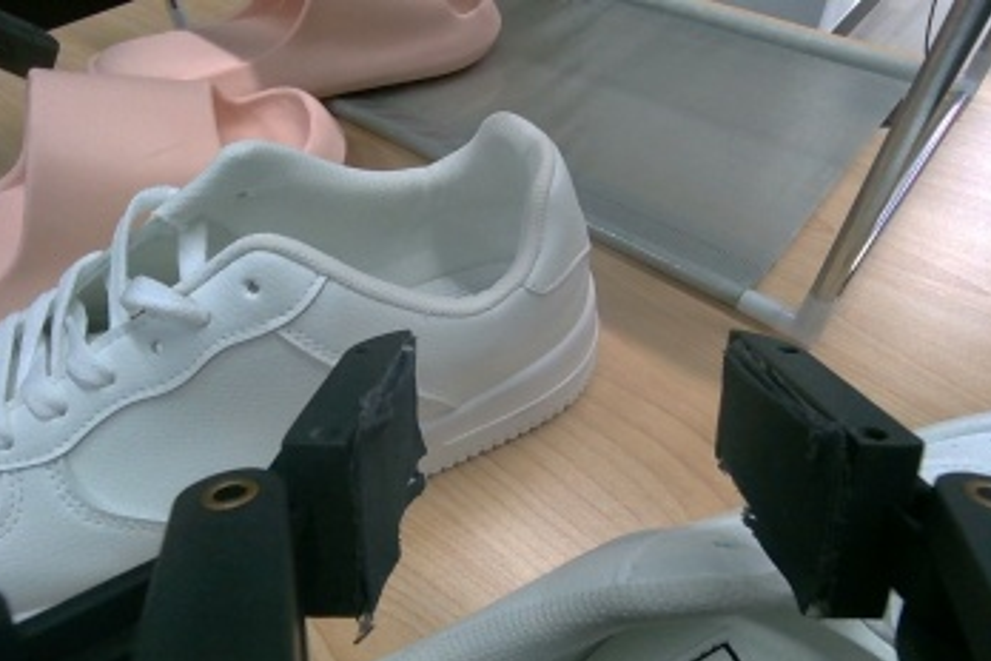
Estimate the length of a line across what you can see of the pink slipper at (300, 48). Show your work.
True size: about 23.9 cm
Edges: (112, 48), (488, 48)
Size in the image = 488 - 112 = 376 px
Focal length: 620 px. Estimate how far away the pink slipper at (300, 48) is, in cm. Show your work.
Depth = focal length * true size / size in the image = 620 * 23.9 / 376 = 39.4 cm
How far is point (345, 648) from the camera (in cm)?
19.4
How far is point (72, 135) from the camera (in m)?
0.257
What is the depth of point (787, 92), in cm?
39.2
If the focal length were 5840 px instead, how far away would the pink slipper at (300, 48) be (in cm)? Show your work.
Depth = focal length * true size / size in the image = 5840 * 23.9 / 376 = 371.2 cm
